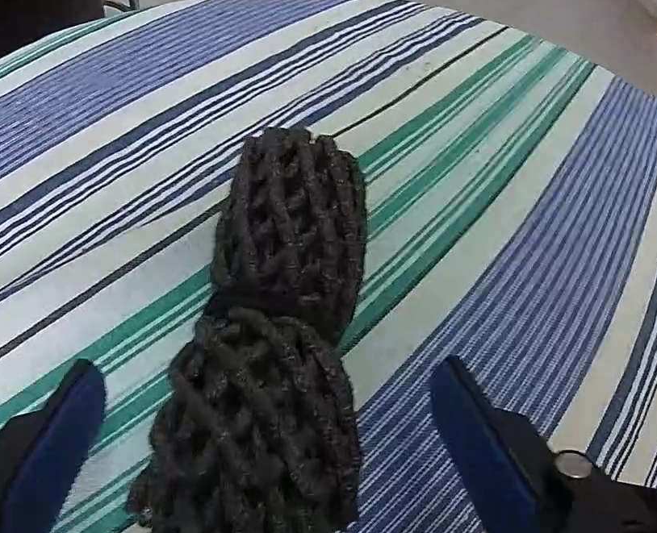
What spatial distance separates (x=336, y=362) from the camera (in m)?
0.101

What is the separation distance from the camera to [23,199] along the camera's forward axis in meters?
0.148

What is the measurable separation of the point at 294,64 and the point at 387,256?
0.351ft

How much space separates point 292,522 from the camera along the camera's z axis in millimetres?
78

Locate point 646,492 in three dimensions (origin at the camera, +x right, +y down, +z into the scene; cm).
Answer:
(5.9, 4.1, 7.0)

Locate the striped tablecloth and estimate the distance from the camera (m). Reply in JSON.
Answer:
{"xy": [633, 267], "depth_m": 0.185}

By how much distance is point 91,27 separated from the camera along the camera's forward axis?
0.210 meters

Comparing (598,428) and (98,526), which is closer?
(98,526)

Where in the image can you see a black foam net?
[261, 428]

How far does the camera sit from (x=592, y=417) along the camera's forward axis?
144 mm

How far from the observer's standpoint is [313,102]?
19.9 cm

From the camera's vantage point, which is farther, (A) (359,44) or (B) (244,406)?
(A) (359,44)

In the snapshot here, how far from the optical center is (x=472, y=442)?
0.093 meters

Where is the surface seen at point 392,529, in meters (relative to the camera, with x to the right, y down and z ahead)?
(0.018, 0.069, 0.116)

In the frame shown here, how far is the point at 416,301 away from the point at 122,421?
0.094 m

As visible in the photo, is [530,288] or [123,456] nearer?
[123,456]

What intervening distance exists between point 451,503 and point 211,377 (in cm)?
7.9

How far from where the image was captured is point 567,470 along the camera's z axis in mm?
74
